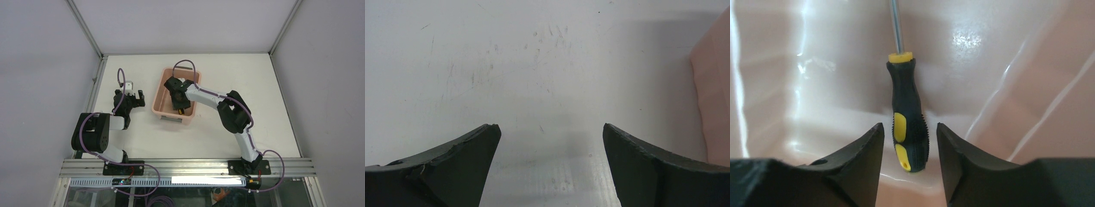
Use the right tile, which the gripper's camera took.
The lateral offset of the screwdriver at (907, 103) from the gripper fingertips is 3 mm left.
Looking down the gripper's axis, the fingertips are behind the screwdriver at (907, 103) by 10 mm.
